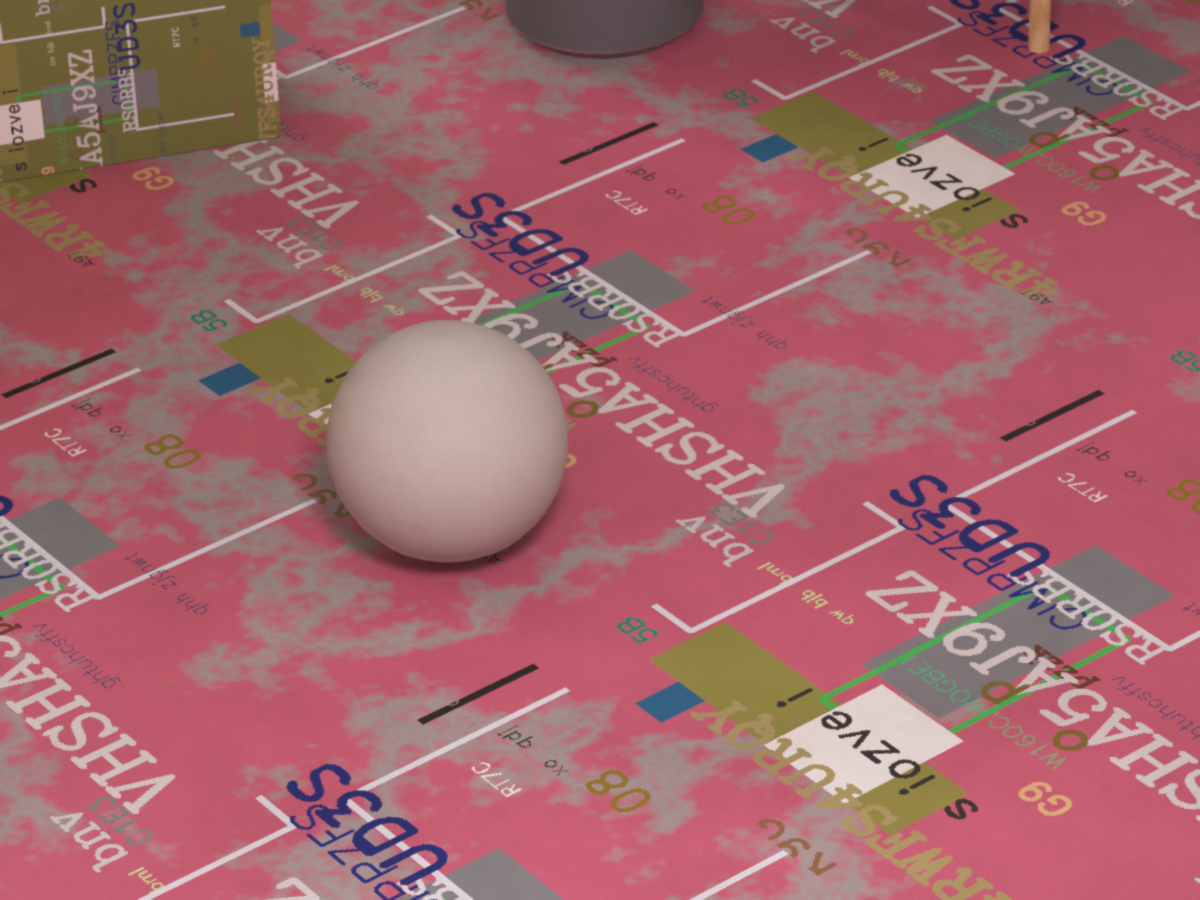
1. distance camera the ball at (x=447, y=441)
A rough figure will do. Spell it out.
One hundred twenty-four centimetres.
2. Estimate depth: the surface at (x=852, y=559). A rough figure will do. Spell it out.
One hundred twenty-eight centimetres.
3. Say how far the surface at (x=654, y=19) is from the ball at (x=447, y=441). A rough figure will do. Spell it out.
Thirty-one centimetres.
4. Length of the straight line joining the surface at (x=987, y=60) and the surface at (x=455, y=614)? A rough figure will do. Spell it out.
Thirty-five centimetres.
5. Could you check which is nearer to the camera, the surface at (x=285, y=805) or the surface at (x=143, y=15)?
The surface at (x=285, y=805).
